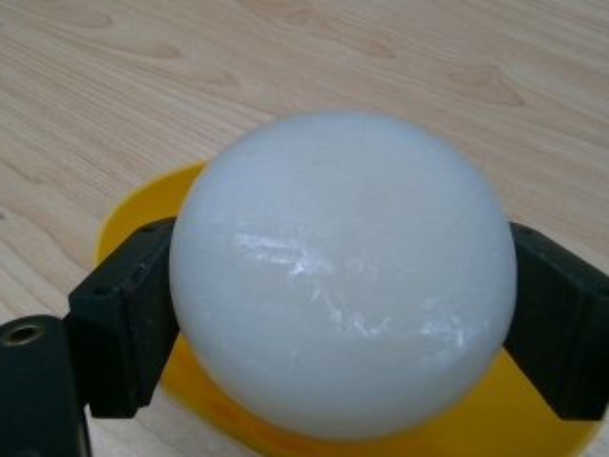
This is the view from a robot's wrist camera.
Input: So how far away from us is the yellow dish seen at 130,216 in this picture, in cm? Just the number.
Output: 9.7
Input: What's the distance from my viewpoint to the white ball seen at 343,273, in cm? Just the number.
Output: 6.8
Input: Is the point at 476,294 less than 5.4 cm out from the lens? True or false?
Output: false
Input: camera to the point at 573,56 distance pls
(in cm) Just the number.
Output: 21.6
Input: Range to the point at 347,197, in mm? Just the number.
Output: 73
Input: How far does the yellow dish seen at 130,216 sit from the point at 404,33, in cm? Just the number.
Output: 18.8
